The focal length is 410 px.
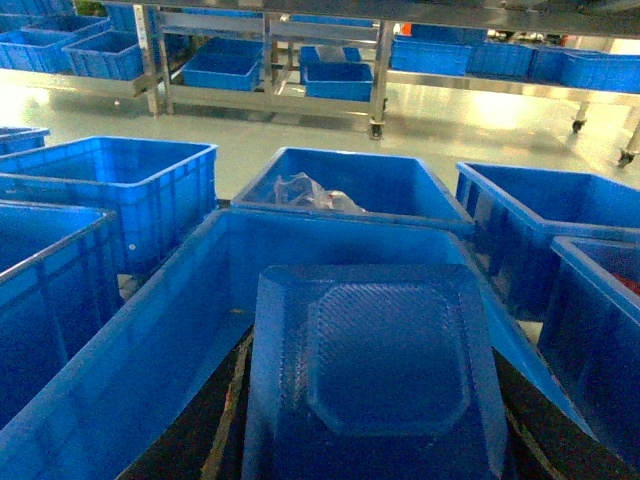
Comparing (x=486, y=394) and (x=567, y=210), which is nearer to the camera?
(x=486, y=394)

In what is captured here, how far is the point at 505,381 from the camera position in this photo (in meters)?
0.072

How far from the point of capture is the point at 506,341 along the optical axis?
0.329m

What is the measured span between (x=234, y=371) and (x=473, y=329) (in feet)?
0.142

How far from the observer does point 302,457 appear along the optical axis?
0.063m

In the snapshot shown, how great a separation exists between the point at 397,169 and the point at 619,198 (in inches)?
19.21

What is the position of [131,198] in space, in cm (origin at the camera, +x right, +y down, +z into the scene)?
(-30.6, -7.9, 62.6)

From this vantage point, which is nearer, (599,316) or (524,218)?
(599,316)

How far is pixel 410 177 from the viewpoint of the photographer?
970 millimetres

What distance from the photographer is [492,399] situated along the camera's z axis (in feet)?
0.222

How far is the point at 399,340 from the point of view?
6.9 centimetres

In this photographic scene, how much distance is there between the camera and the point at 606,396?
16.82 inches

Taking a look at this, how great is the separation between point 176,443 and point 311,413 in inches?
0.82

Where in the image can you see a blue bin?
[160,370]

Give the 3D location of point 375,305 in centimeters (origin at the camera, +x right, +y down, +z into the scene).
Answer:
(0.8, 1.0, 7.1)

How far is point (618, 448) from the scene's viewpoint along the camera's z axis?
409mm

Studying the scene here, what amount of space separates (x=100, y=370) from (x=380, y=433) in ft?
0.865
